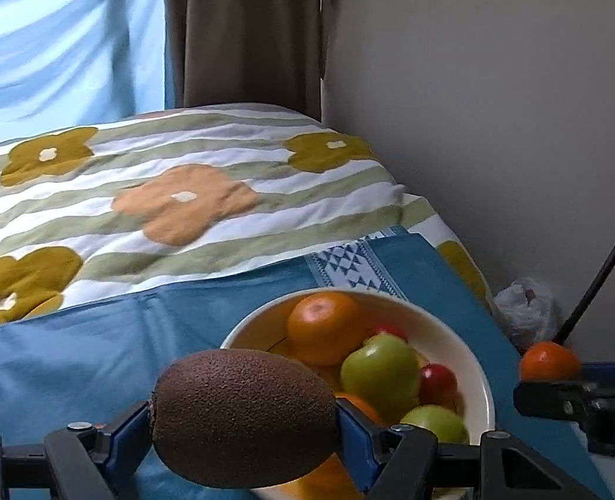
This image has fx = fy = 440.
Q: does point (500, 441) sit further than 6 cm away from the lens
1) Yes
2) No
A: 1)
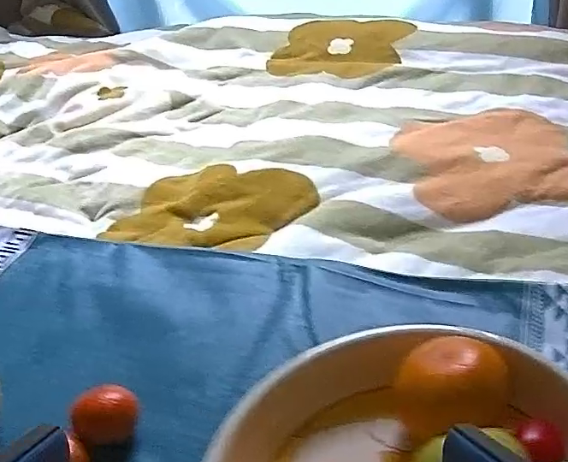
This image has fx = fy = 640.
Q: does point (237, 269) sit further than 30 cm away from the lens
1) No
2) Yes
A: 2)
